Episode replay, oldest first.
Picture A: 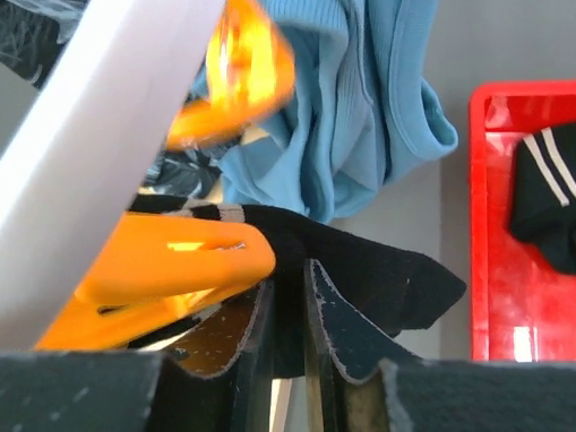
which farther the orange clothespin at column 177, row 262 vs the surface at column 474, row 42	The surface at column 474, row 42.
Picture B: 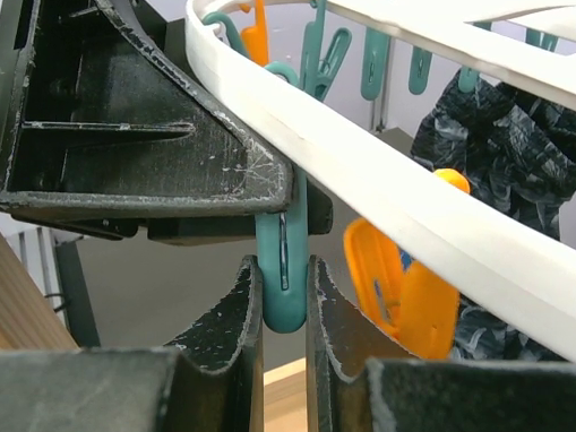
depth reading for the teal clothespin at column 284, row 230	13.0 cm.
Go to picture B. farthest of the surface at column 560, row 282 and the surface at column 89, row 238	The surface at column 89, row 238.
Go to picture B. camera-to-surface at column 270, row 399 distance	52.8 cm.
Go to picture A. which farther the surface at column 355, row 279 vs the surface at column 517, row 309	The surface at column 517, row 309.
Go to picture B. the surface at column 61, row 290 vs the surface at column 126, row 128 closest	The surface at column 126, row 128.
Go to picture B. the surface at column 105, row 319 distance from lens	65.9 cm.
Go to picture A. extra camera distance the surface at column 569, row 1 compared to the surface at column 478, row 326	12.1 cm.
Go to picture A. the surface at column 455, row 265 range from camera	44.2 cm.
